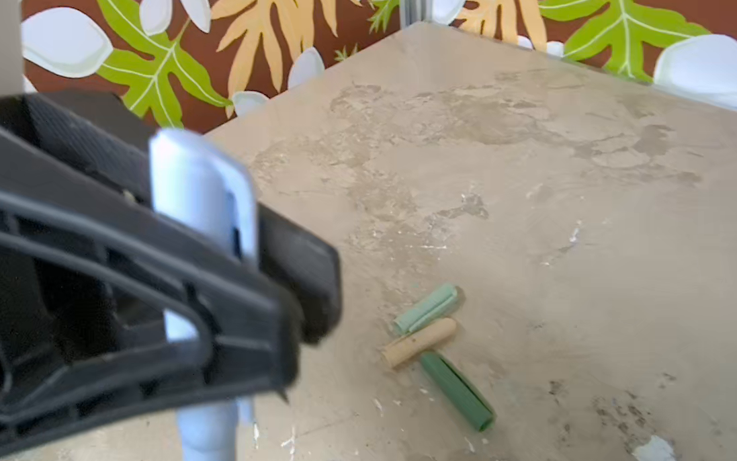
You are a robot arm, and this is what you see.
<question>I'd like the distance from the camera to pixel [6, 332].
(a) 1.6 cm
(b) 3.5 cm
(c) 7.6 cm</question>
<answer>c</answer>
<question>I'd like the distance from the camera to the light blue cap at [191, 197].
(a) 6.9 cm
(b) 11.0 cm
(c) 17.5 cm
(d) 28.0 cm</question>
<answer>a</answer>
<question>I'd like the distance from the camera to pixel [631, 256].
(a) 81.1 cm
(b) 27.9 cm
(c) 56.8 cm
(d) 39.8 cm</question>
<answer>d</answer>
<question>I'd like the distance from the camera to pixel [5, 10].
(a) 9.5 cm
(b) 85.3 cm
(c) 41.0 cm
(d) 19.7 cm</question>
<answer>a</answer>
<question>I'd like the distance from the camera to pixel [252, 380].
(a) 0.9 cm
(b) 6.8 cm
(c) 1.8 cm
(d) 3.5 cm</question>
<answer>b</answer>
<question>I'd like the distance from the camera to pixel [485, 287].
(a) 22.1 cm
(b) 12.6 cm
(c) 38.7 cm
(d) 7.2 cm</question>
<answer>c</answer>
